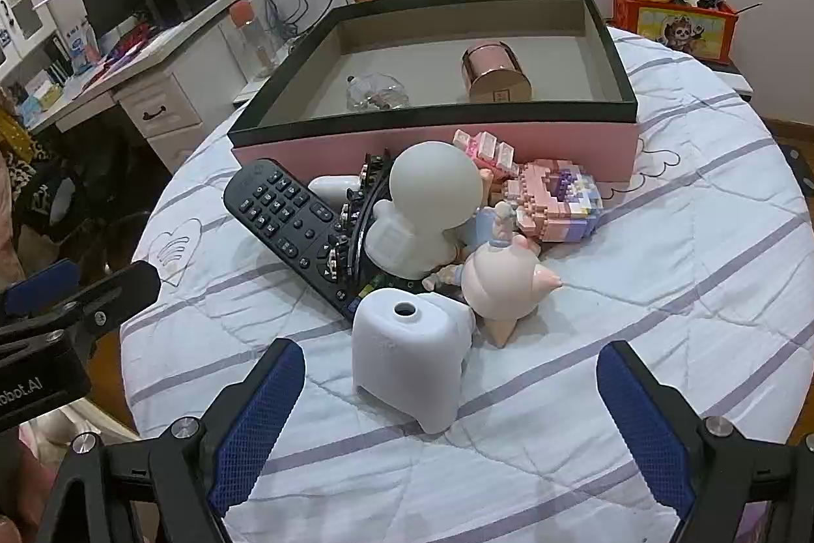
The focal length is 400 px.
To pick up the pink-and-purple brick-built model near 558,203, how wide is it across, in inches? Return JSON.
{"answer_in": 2.1}
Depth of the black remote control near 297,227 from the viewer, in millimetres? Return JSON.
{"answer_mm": 219}
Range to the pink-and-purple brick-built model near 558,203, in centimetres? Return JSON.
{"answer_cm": 20.9}
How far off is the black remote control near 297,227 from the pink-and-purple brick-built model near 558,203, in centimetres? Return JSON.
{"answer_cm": 14.6}
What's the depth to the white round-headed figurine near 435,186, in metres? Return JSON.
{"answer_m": 0.188}
